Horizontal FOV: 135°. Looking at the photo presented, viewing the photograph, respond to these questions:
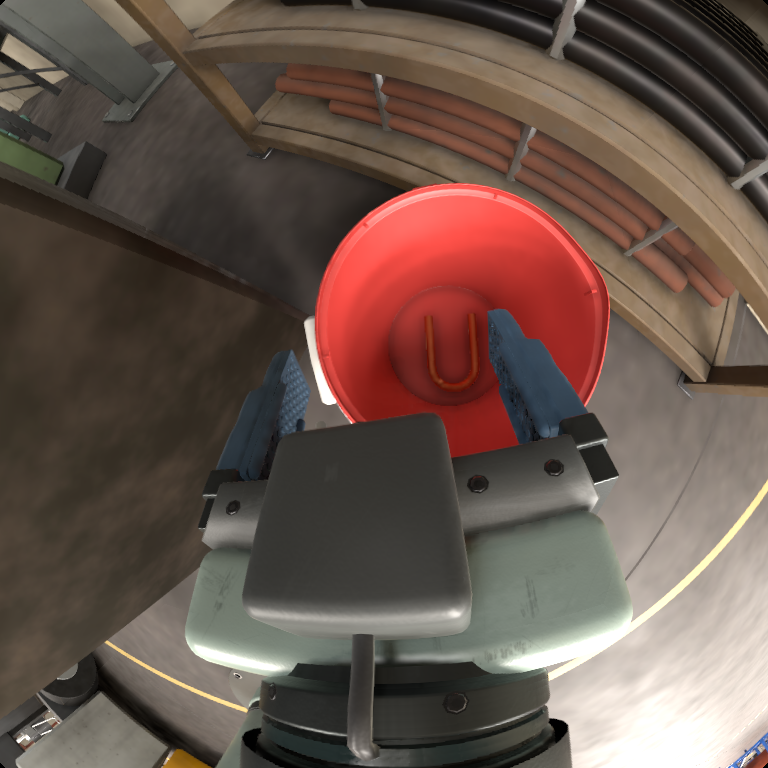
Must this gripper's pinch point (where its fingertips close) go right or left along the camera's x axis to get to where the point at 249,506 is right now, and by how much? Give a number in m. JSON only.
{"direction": "left", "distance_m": 0.038}

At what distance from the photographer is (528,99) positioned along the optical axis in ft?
0.618

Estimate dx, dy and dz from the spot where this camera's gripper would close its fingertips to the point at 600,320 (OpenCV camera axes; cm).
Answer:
(20.8, -4.7, 10.8)

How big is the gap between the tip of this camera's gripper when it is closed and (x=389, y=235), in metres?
0.225

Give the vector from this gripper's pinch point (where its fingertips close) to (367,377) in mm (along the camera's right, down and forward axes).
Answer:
(-24, 7, 233)

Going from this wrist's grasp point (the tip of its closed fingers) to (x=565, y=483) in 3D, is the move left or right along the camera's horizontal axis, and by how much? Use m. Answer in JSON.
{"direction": "right", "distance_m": 0.035}

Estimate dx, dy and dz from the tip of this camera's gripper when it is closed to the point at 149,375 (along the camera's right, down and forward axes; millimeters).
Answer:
(-191, 8, 55)

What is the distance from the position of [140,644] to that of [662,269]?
6.078 ft

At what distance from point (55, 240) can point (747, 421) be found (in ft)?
3.709

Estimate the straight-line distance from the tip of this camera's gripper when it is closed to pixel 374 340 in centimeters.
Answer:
31.0

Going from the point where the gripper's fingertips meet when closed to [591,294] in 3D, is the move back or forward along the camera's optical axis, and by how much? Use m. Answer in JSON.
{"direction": "forward", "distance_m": 0.111}

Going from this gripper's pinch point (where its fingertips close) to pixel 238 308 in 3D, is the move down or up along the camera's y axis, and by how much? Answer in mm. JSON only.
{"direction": "up", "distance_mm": 57}

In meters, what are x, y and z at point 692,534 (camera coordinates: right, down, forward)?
(0.735, 0.359, 0.463)

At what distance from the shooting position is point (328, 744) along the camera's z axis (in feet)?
0.085

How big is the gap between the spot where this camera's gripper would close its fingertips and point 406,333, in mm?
389

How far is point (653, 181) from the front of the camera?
18.1cm

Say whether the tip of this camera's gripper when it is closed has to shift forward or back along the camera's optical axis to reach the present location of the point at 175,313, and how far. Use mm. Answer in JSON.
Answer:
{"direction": "forward", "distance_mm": 52}

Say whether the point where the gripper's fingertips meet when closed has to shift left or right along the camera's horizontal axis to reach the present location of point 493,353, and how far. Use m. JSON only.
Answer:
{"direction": "right", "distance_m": 0.047}

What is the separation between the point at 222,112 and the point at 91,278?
56.6 centimetres

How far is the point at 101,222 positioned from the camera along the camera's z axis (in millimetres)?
117
